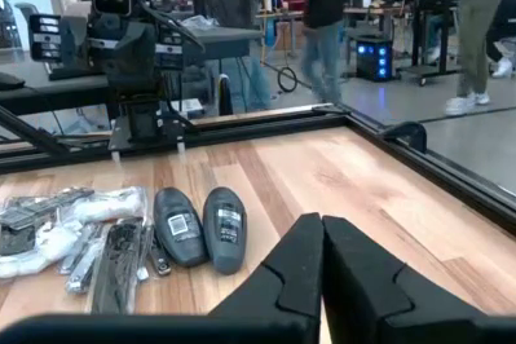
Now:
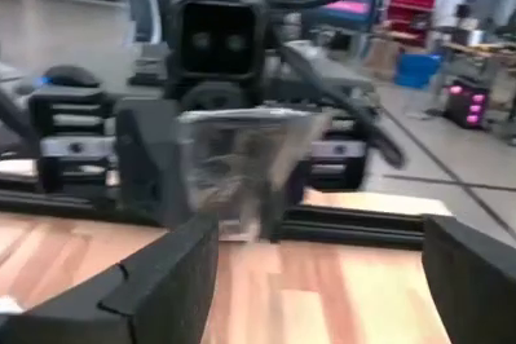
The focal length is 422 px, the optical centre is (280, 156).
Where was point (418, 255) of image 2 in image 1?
[316, 132]
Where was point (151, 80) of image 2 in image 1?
[66, 74]
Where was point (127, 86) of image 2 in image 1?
[48, 80]
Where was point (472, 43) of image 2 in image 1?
[366, 4]
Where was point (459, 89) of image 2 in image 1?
[364, 48]
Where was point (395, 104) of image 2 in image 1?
[312, 74]
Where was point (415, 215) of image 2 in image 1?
[307, 110]
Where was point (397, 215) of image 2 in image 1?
[295, 112]
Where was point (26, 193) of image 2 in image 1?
out of view
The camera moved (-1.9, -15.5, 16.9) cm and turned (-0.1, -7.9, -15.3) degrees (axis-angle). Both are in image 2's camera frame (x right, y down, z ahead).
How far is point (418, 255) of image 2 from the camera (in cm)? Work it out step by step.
Match in image 1: (316, 132)
Lens distortion: small
With the camera's turn undone = (316, 132) rotated by (0.1, 7.9, 15.3) degrees = (380, 149)
Disparity in y = 149 − 255 = -106 px
Pixels from centre = 149 − 156 = -7 px
Depth = (focal length × move down − pixels from centre × move ahead) ÷ disparity = (422 × (-15.5) − (-7) × 16.9) ÷ (-106) = (-6541 − (-118.3)) ÷ (-106) = -6422.7 ÷ (-106) = 60.6 cm
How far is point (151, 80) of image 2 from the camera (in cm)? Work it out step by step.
Match in image 1: (66, 74)
Lens distortion: small
With the camera's turn undone = (66, 74) rotated by (0.1, 7.9, 15.3) degrees = (161, 34)
Disparity in y = 34 − 80 = -46 px
Pixels from centre = 34 − 156 = -122 px
Depth = (focal length × move down − pixels from centre × move ahead) ÷ disparity = (422 × (-15.5) − (-122) × 16.9) ÷ (-46) = (-6541 − (-2061.8)) ÷ (-46) = -4479.2 ÷ (-46) = 97.4 cm
